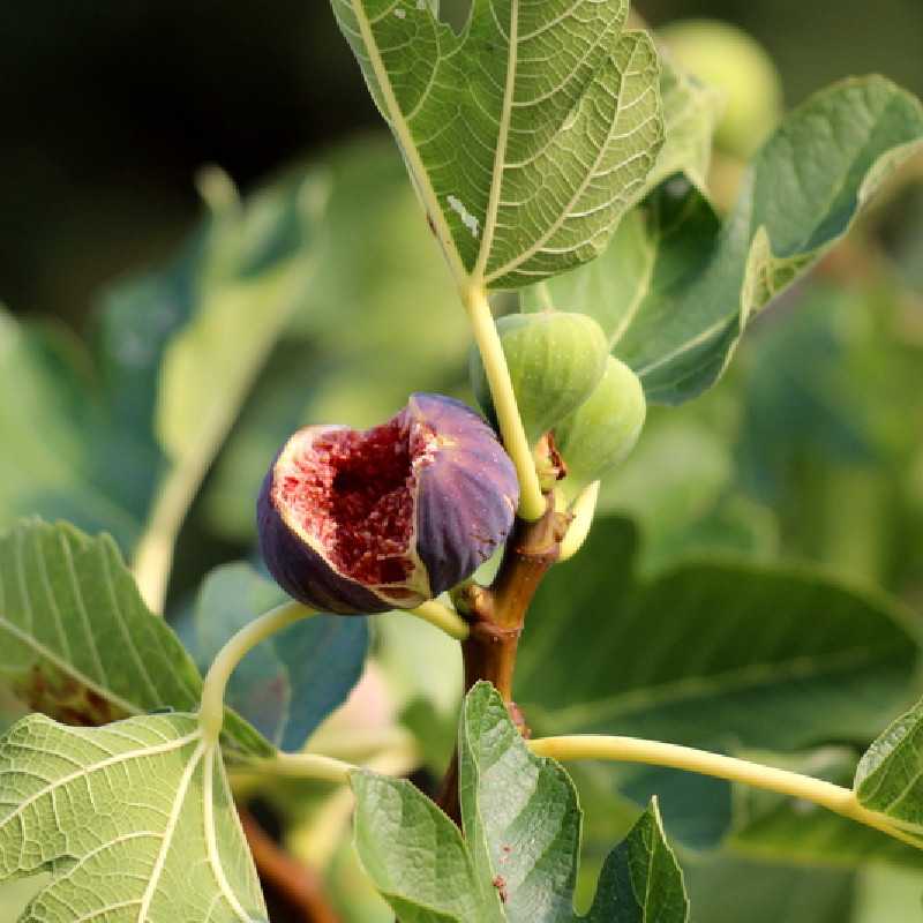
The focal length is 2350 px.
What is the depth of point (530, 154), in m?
0.433
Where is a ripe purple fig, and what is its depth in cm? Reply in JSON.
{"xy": [387, 509], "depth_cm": 43.4}
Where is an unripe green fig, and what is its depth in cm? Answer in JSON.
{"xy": [546, 366], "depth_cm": 43.4}
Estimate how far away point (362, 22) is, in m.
0.421
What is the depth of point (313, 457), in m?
0.440
